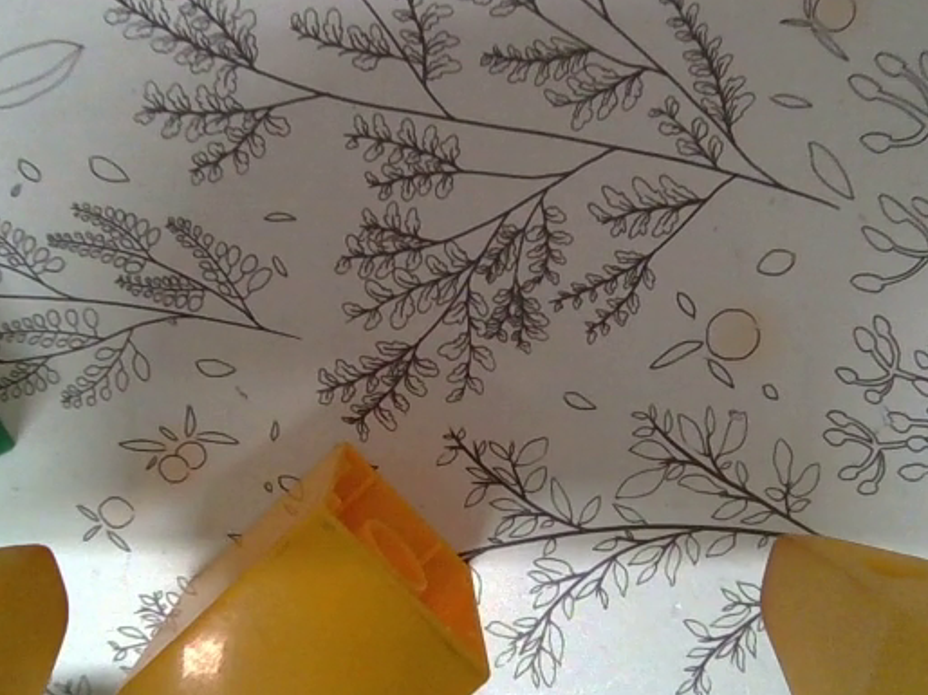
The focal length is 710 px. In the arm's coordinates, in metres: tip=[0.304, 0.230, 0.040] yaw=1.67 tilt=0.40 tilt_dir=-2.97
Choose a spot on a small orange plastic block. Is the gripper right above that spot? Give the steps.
Small orange plastic block: pixel (331, 629)
Going straight down, the gripper lands at: (415, 576)
Offset right in the image ≈ -0.011 m
Offset up in the image ≈ -0.005 m
Image right, in the arm's axes = (cos(yaw), sin(yaw)) = (cos(1.67), sin(1.67)) = (-0.099, 0.995)
Image up, in the arm's axes = (-sin(yaw), cos(yaw)) = (-0.995, -0.099)
Move = offset right × image right + offset up × image up = -0.011 × (-0.099, 0.995) + (-0.005) × (-0.995, -0.099) = (0.006, -0.010) m
Target = tip + move = (0.304, 0.230) + (0.006, -0.010) = (0.310, 0.220) m
Length of the move = √(0.006² + (-0.010)²) = 0.012 m
Lined up (within 0.02 m)? 0.012 < 0.02, so yes
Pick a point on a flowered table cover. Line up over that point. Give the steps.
Flowered table cover: pixel (555, 190)
Going straight down, the gripper lands at: (415, 576)
Offset right in the image ≈ 0.023 m
Offset up in the image ≈ 0.054 m
Image right, in the arm's axes = (cos(yaw), sin(yaw)) = (cos(1.67), sin(1.67)) = (-0.099, 0.995)
Image up, in the arm's axes = (-sin(yaw), cos(yaw)) = (-0.995, -0.099)
Move = offset right × image right + offset up × image up = 0.023 × (-0.099, 0.995) + 0.054 × (-0.995, -0.099) = (-0.056, 0.018) m
Target = tip + move = (0.304, 0.230) + (-0.056, 0.018) = (0.248, 0.248) m
Length of the move = √((-0.056)² + 0.018²) = 0.059 m
Lined up before the move (within 0.02 m)? 0.059 ≥ 0.02, so no
